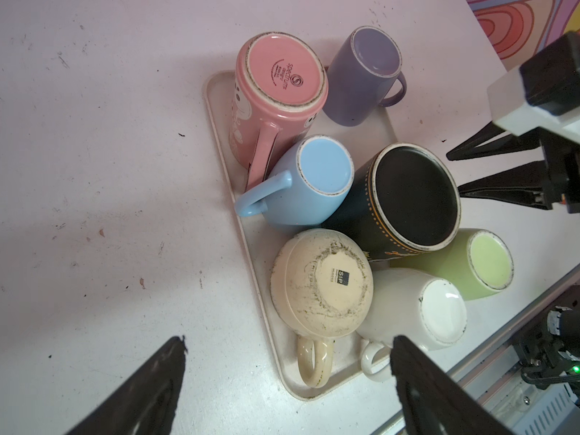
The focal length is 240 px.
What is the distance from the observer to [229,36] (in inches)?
13.79

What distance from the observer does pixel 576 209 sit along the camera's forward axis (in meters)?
0.21

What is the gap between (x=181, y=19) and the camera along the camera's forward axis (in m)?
0.33

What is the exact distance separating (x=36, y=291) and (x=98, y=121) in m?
0.17

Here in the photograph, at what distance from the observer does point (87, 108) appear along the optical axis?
27.1 cm

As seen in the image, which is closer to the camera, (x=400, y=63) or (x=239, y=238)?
(x=239, y=238)

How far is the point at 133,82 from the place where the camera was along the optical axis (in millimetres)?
293

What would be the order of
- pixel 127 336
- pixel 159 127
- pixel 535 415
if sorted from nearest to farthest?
pixel 127 336
pixel 159 127
pixel 535 415

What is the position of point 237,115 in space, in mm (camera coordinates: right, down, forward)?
(-51, -93, 234)

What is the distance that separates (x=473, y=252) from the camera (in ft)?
0.80

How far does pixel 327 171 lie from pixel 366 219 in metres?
0.06

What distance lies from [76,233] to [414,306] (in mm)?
328

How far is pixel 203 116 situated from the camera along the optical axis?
30.9 cm

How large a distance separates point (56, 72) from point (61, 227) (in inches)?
6.68

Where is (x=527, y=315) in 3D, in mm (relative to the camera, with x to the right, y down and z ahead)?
(365, 141, 378)

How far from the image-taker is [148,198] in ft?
0.88

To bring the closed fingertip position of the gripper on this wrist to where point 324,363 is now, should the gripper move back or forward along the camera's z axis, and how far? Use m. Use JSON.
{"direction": "forward", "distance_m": 0.123}

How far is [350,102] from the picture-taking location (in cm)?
33.1

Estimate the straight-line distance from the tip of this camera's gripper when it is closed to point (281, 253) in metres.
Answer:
0.14

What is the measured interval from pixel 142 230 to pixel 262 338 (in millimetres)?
168

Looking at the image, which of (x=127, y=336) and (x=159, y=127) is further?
(x=159, y=127)

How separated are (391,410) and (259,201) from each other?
0.900 ft

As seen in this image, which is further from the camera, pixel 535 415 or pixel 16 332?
pixel 535 415

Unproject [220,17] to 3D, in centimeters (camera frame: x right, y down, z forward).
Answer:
(-10.3, -27.6, 35.4)

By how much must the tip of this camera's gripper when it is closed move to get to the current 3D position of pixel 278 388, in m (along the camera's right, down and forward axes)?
(-0.011, 0.120, 0.165)

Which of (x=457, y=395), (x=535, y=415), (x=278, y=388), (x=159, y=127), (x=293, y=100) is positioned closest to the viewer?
(x=457, y=395)

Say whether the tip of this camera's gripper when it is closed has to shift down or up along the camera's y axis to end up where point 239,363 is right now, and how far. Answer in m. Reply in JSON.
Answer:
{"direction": "down", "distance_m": 0.092}
